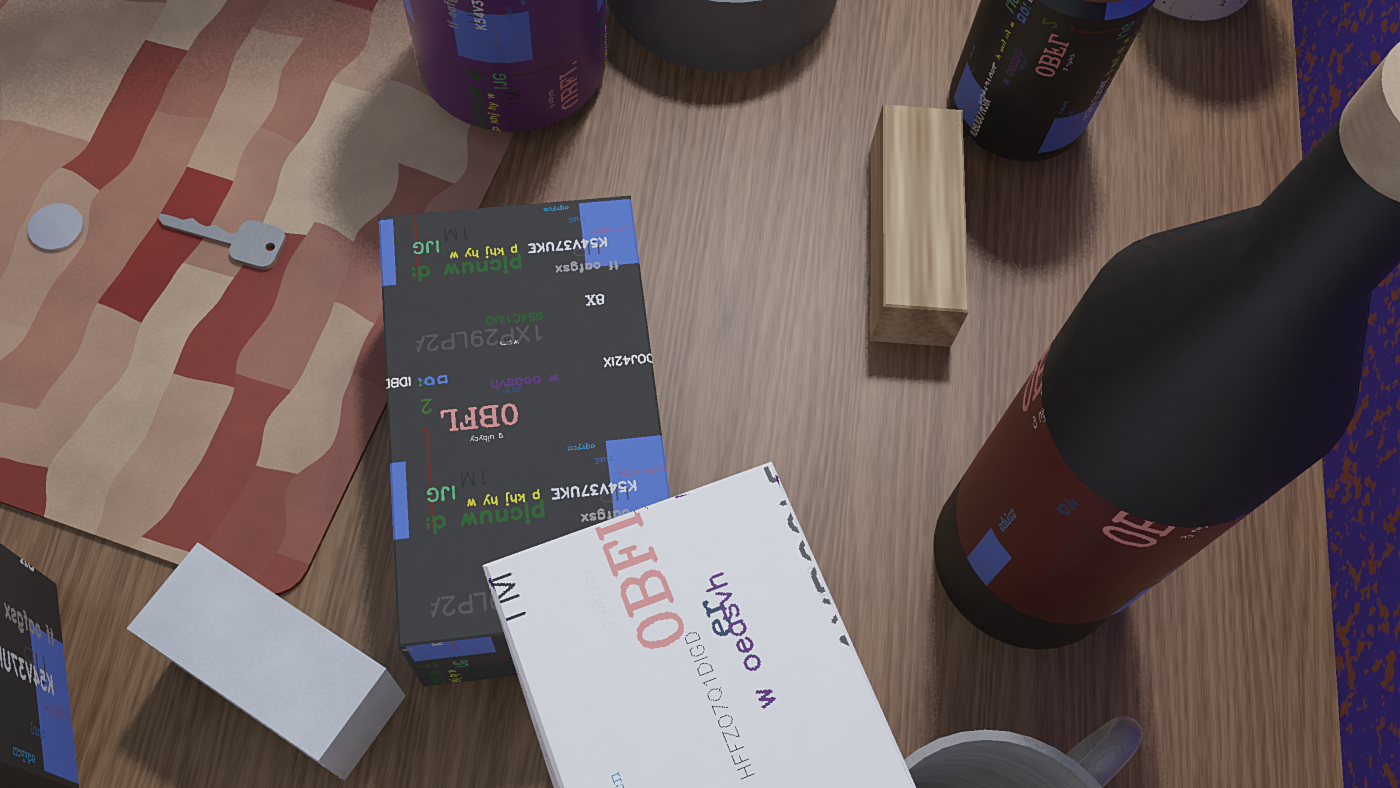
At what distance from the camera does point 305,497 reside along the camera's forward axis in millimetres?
528

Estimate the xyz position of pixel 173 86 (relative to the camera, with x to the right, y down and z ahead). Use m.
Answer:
(-0.230, -0.135, 0.600)

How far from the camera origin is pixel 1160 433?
0.350 meters

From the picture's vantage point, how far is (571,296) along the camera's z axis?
19.58 inches

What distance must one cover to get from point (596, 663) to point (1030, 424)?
0.206 meters

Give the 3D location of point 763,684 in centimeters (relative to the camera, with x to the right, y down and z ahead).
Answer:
(1.1, 5.2, 24.5)

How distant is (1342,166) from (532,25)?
1.096 ft

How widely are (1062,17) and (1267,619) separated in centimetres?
24.5

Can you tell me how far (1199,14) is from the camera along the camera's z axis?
0.639 metres

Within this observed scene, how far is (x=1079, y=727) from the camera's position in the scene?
51.2cm

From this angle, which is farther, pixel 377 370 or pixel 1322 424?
pixel 377 370

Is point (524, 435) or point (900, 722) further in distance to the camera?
point (900, 722)

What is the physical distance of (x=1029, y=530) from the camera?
43.6 cm

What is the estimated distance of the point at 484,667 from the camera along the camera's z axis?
1.594 ft

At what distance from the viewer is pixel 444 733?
0.499 meters

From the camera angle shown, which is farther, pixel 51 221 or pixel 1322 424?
pixel 51 221

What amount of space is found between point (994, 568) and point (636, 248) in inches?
6.80

